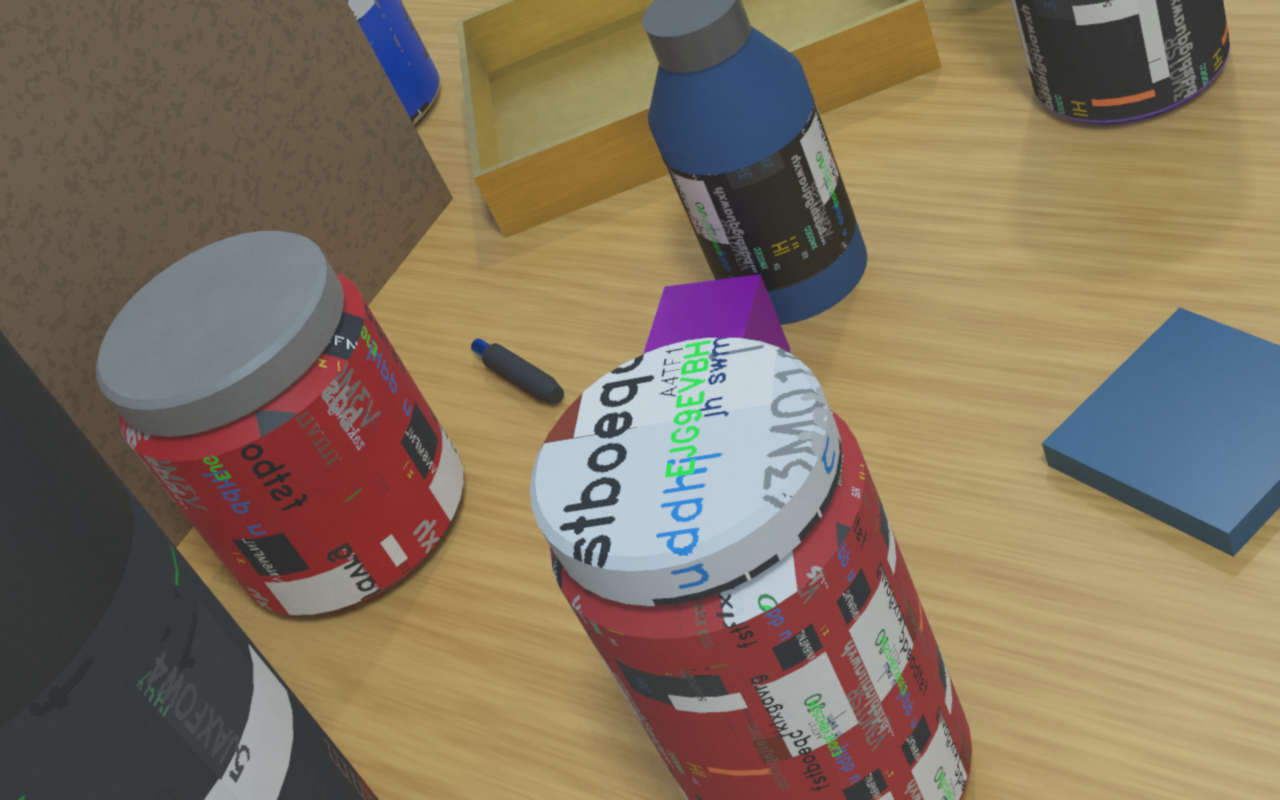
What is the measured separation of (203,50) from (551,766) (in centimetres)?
27.3

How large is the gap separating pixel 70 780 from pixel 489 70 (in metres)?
0.471

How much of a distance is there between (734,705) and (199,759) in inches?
4.36

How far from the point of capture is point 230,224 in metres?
0.604

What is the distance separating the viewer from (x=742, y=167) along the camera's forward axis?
1.730 ft

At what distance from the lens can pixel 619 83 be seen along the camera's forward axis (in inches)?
27.89

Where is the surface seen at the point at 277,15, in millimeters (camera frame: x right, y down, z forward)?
(-127, -135, 611)

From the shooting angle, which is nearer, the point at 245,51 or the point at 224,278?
the point at 224,278

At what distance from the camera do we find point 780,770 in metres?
0.377

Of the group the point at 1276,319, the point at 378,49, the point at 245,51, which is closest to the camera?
the point at 1276,319

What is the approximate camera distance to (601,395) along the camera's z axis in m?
0.378

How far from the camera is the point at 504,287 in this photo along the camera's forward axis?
641 mm

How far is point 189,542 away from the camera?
1.968ft

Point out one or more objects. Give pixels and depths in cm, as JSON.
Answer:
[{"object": "jar", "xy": [281, 422], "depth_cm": 49.4}]

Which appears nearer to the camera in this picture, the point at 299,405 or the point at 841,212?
the point at 299,405

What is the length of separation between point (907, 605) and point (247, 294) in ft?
0.753

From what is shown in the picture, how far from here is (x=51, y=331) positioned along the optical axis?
54.9 cm

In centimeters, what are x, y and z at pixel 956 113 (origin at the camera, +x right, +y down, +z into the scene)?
(11.2, -10.1, 61.8)
